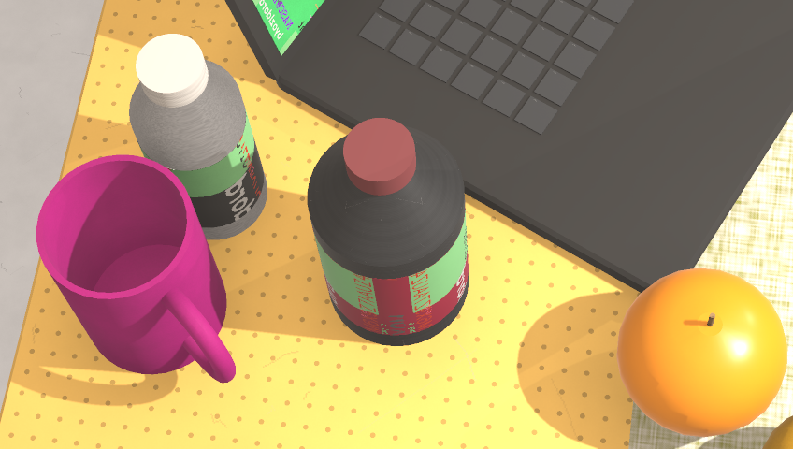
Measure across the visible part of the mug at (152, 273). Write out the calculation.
True size: about 6.8 cm
Opposite edges: (71, 306), (210, 250)
Apparent size = sqrt((210 - 71)^2 + (306 - 250)^2) = 150 px
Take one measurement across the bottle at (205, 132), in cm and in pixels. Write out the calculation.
True size: about 5.1 cm
Opposite edges: (143, 153), (248, 118)
Apparent size = sqrt((248 - 143)^2 + (153 - 118)^2) = 111 px
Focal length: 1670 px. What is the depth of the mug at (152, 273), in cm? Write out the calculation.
Depth = focal length * true size / apparent size = 1670 * 6.8 / 150 = 75.7 cm
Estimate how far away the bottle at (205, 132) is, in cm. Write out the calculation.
Depth = focal length * true size / apparent size = 1670 * 5.1 / 111 = 76.7 cm
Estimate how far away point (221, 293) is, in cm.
80.8
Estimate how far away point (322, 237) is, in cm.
72.8
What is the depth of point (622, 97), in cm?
84.5
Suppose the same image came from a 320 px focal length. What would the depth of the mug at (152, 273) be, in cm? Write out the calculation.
Depth = focal length * true size / apparent size = 320 * 6.8 / 150 = 14.5 cm
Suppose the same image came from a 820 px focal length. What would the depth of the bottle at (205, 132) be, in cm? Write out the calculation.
Depth = focal length * true size / apparent size = 820 * 5.1 / 111 = 37.7 cm
